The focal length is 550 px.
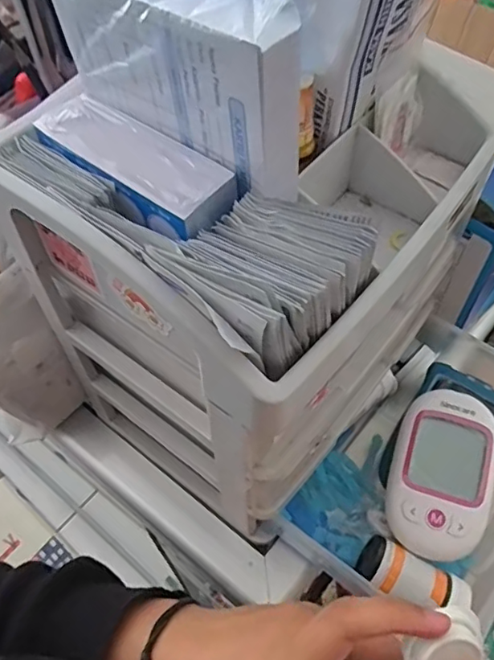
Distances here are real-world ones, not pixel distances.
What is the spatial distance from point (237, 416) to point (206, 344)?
33 mm

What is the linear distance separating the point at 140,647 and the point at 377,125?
0.284 metres

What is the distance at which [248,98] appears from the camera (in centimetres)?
17.5

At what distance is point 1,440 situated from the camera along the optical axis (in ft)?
4.770

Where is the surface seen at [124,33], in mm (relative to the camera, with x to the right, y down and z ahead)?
(-43, -103, 192)

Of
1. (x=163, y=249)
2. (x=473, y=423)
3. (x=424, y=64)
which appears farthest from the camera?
(x=473, y=423)

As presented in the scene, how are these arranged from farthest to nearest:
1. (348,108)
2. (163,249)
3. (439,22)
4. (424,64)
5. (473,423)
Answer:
(439,22) → (473,423) → (424,64) → (348,108) → (163,249)

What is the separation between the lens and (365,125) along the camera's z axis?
0.255 meters

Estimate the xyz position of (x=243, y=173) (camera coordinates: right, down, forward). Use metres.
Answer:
(-0.001, -0.057, 0.203)

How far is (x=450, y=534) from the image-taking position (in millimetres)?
297

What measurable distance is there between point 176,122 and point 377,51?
3.48 inches

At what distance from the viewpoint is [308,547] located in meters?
0.336

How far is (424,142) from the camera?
0.289 meters

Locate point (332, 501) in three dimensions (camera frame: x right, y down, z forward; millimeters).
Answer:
(54, 108, 346)

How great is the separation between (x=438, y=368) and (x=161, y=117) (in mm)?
261

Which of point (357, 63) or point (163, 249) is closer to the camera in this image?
point (163, 249)

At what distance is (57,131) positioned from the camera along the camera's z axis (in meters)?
0.220

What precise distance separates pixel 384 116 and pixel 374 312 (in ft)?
0.292

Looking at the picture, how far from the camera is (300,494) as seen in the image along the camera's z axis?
0.338 metres

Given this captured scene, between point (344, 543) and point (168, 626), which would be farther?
point (344, 543)

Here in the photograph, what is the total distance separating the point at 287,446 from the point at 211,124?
141mm

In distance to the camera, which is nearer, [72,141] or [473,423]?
[72,141]

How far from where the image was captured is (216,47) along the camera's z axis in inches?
6.62
